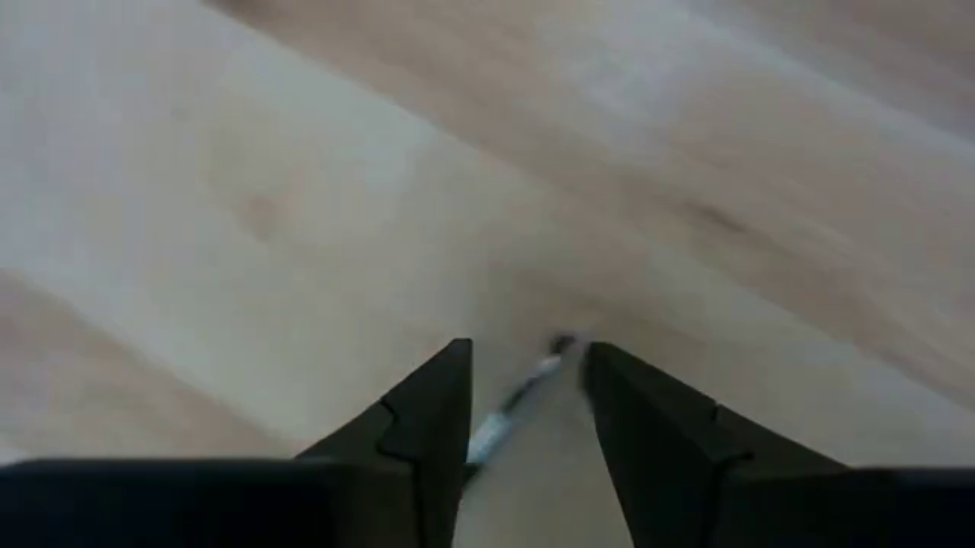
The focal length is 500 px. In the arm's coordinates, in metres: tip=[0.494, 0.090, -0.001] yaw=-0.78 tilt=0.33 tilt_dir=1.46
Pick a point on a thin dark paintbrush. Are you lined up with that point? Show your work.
Thin dark paintbrush: at (511, 410)
Where the gripper would land: (539, 349)
Gap right in the picture ≈ -0.006 m
Gap up in the picture ≈ -0.016 m
Picture right, in the arm's axes = (cos(yaw), sin(yaw)) = (cos(-0.78), sin(-0.78)) = (0.711, -0.703)
Picture up, in the arm's axes = (-sin(yaw), cos(yaw)) = (0.703, 0.711)
Move = gap right × picture right + gap up × picture up = -0.006 × (0.711, -0.703) + (-0.016) × (0.703, 0.711) = (-0.016, -0.007) m
Goal = tip + move = (0.494, 0.090) + (-0.016, -0.007) = (0.478, 0.083) m
Distance to move = √((-0.016)² + (-0.007)²) = 0.017 m
Lined up (within 0.02 m)? 0.017 < 0.02, so yes
